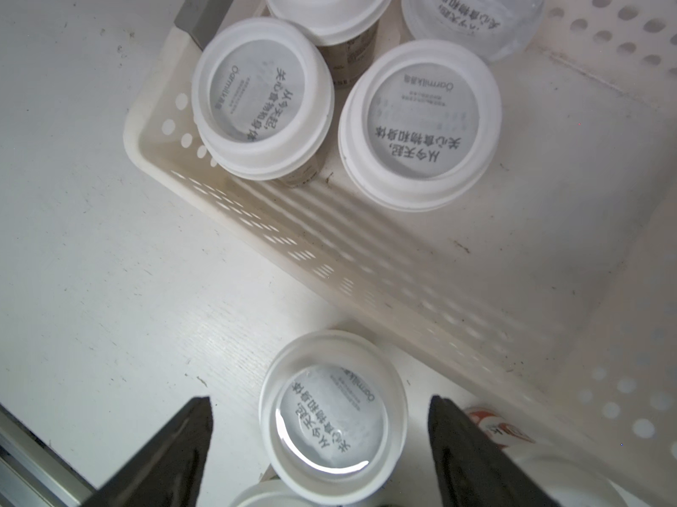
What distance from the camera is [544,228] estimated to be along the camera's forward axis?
0.203 m

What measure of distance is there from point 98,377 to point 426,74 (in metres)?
0.298

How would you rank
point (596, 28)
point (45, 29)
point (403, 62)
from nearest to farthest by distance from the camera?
point (403, 62) → point (596, 28) → point (45, 29)

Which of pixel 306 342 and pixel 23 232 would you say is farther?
pixel 23 232

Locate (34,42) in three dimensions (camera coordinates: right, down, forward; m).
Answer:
(-0.264, -0.171, 0.223)

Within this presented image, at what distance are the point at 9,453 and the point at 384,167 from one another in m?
0.356

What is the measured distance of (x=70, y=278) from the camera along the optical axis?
21.6cm

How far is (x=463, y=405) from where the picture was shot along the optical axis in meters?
0.203

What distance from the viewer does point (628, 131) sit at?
203 millimetres

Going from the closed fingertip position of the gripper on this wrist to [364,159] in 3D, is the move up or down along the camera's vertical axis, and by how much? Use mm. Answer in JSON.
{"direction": "up", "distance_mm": 91}

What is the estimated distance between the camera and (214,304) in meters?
0.211

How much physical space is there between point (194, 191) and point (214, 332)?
118mm

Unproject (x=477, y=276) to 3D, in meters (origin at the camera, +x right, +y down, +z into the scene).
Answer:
(0.093, 0.015, 0.204)

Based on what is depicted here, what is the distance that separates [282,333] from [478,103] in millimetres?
175

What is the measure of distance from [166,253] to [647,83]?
352 millimetres

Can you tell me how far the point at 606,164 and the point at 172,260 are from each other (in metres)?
0.312

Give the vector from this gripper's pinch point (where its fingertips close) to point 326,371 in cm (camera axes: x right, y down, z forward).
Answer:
(0.1, 0.3, 4.2)

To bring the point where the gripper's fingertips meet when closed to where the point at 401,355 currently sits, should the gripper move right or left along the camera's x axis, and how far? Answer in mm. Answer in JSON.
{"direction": "right", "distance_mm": 51}

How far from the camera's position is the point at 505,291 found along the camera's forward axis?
0.203 metres

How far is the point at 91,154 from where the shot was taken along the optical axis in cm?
21.9

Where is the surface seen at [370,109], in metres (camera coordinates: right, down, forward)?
(0.014, -0.062, 0.134)

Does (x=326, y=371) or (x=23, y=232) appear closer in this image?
(x=326, y=371)

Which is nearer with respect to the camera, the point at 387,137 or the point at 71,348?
the point at 387,137

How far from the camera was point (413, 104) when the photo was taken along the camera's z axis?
0.435 feet

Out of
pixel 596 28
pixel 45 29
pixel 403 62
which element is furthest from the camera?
pixel 45 29

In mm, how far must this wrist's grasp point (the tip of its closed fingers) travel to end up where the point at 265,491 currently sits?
76

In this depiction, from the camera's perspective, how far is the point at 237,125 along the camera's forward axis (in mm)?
136
